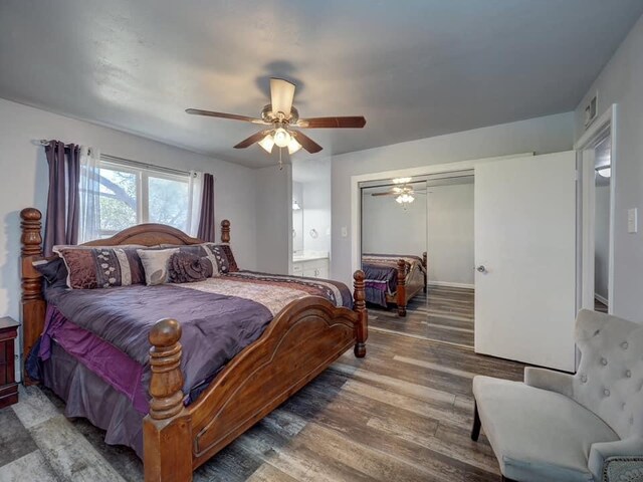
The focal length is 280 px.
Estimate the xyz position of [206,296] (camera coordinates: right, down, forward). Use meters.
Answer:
(-0.87, 0.42, 2.09)

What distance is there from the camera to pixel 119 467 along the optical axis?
1.48 metres

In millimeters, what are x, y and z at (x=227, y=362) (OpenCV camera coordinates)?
(-503, 649, 1486)

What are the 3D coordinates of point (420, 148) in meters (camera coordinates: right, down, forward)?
(1.22, -1.15, 3.43)

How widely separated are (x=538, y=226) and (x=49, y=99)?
4.52 metres

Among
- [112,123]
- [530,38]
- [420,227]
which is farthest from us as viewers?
[420,227]

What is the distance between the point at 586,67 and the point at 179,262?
371 cm

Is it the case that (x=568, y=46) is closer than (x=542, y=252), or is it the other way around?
(x=568, y=46)

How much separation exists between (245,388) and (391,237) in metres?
3.35

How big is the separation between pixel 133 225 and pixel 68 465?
2.38 metres

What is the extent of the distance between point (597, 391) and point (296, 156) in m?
3.78

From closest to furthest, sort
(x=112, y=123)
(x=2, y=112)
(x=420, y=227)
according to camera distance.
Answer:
(x=2, y=112)
(x=112, y=123)
(x=420, y=227)

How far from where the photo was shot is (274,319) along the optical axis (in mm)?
1748

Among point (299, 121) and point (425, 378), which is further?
point (425, 378)

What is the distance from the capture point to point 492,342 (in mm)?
2838

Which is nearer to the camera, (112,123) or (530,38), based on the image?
(530,38)

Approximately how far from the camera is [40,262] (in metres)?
2.38

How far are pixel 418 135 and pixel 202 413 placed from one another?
332 centimetres

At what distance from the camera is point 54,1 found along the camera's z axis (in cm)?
138

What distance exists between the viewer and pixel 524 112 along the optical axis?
2.70 meters

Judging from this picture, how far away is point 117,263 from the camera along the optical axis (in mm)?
2568

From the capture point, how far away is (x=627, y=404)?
1162mm

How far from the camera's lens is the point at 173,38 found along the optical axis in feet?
5.36
